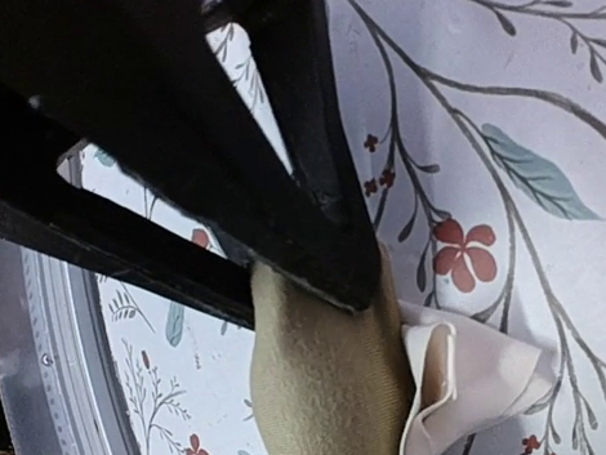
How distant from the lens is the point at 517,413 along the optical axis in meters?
0.075

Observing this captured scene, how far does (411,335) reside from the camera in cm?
8.2

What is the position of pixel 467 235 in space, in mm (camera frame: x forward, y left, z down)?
(85, -33, 1)

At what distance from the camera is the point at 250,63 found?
0.431 feet

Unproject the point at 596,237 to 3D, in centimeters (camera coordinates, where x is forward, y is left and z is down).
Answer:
(6.7, -5.3, 0.1)

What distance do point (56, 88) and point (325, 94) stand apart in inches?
2.00

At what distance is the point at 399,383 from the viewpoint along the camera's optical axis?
0.078 meters

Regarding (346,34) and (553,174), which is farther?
(346,34)

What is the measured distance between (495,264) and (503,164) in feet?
0.066

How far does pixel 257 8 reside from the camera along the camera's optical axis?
7.9 centimetres

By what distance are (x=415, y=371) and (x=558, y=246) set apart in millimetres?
36

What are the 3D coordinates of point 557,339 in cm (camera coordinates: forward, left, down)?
(7.1, -4.8, 2.1)

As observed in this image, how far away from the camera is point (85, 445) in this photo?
9.82 inches

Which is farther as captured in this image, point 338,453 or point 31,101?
point 338,453

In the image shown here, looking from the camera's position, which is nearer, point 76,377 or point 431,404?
point 431,404

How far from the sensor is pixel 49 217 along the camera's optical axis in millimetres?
66

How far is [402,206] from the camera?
0.095 metres

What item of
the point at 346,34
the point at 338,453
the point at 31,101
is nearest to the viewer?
the point at 31,101

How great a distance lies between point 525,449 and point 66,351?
280mm

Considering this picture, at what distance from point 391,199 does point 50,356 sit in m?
0.298

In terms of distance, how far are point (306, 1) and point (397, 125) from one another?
0.035 metres

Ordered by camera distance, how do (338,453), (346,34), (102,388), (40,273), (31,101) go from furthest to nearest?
(40,273), (102,388), (346,34), (338,453), (31,101)

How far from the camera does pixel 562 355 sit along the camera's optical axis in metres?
0.070
